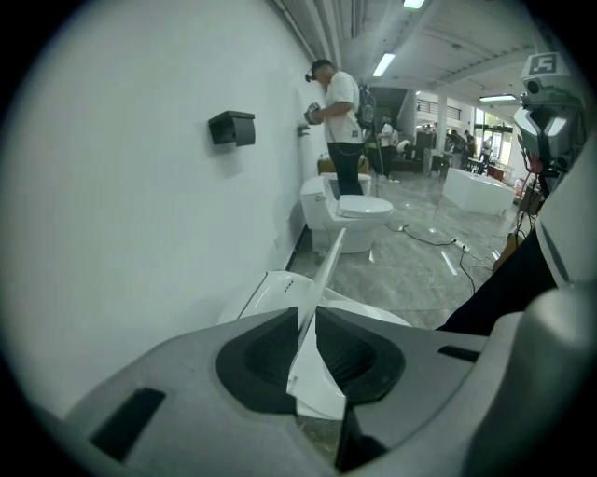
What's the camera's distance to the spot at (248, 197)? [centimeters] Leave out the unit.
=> 65.9
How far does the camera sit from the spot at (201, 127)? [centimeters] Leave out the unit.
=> 35.1
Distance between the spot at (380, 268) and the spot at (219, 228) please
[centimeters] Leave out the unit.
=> 115.9
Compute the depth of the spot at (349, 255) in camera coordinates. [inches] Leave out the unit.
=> 49.4
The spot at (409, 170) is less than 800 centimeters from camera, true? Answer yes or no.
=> Yes.
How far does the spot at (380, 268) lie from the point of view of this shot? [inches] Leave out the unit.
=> 42.6
